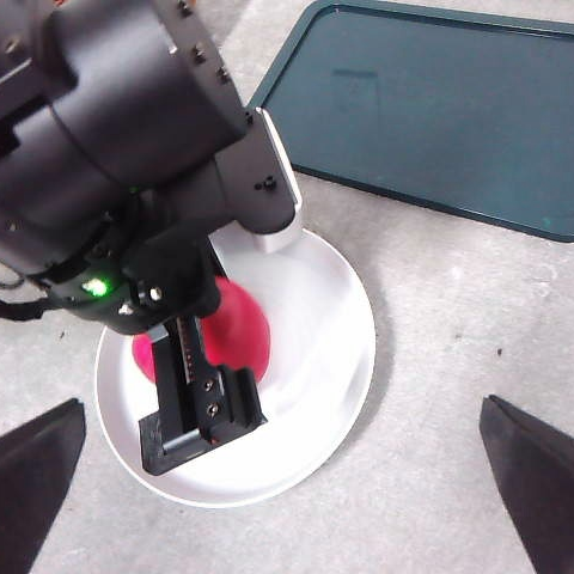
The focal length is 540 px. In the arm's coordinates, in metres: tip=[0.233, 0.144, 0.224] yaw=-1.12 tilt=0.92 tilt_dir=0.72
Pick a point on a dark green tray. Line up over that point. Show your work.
Dark green tray: at (453, 109)
Where the gripper would land: (405, 513)
Offset right in the picture: about 0.064 m
Offset up in the picture: about 0.260 m
Picture right, in the arm's axes = (cos(yaw), sin(yaw)) = (cos(-1.12), sin(-1.12)) = (0.436, -0.900)
Picture up, in the arm's axes = (-sin(yaw), cos(yaw)) = (0.900, 0.436)
Move = offset right * picture right + offset up * picture up = 0.064 * (0.436, -0.900) + 0.260 * (0.900, 0.436) = (0.262, 0.056) m
New position = tip + move = (0.233, 0.144) + (0.262, 0.056) = (0.495, 0.200) m
Distance to move = sqrt(0.262^2 + 0.056^2) = 0.268 m
Lined up before the move (within 0.02 m)? 0.268 >= 0.02, so no
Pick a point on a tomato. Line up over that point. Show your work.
Tomato: at (239, 327)
Where the gripper would land: (405, 513)
Offset right in the picture: about -0.072 m
Offset up in the picture: about 0.092 m
Picture right, in the arm's axes = (cos(yaw), sin(yaw)) = (cos(-1.12), sin(-1.12)) = (0.436, -0.900)
Picture up, in the arm's axes = (-sin(yaw), cos(yaw)) = (0.900, 0.436)
Move = offset right * picture right + offset up * picture up = -0.072 * (0.436, -0.900) + 0.092 * (0.900, 0.436) = (0.051, 0.105) m
New position = tip + move = (0.233, 0.144) + (0.051, 0.105) = (0.284, 0.249) m
Distance to move = sqrt(0.051^2 + 0.105^2) = 0.117 m
Lined up before the move (within 0.02 m)? 0.117 >= 0.02, so no
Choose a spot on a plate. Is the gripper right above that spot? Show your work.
Plate: at (333, 359)
Where the gripper would land: (405, 513)
Offset right in the picture: about -0.033 m
Offset up in the picture: about 0.086 m
Picture right, in the arm's axes = (cos(yaw), sin(yaw)) = (cos(-1.12), sin(-1.12)) = (0.436, -0.900)
Picture up, in the arm's axes = (-sin(yaw), cos(yaw)) = (0.900, 0.436)
Move = offset right * picture right + offset up * picture up = -0.033 * (0.436, -0.900) + 0.086 * (0.900, 0.436) = (0.063, 0.067) m
New position = tip + move = (0.233, 0.144) + (0.063, 0.067) = (0.296, 0.211) m
Distance to move = sqrt(0.063^2 + 0.067^2) = 0.092 m
Lined up (within 0.02 m)? 0.092 >= 0.02, so no
